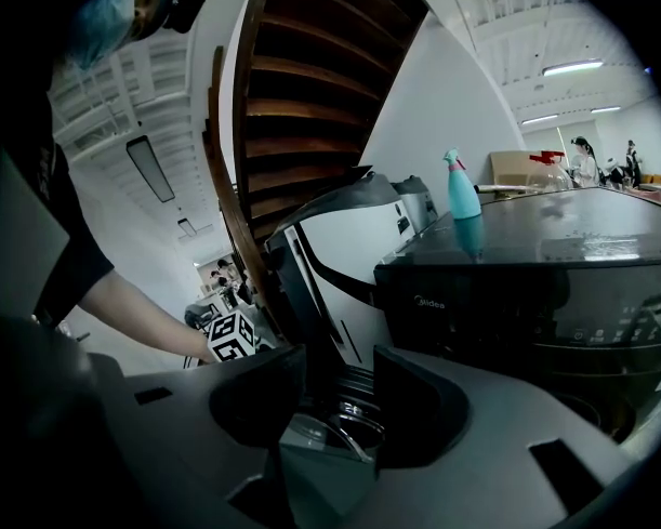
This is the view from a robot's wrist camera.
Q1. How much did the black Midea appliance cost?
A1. Can't tell from the photo.

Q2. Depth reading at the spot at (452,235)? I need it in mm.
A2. approx. 265 mm

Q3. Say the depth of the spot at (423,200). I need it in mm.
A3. approx. 1041 mm

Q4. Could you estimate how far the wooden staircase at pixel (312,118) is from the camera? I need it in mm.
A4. approx. 970 mm

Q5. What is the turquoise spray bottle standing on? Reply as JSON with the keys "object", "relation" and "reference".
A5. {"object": "turquoise spray bottle", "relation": "on", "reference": "black Midea appliance"}

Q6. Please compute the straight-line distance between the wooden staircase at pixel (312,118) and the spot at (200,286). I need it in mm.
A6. approx. 4107 mm

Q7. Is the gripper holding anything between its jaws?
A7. No, nothing that can be seen.

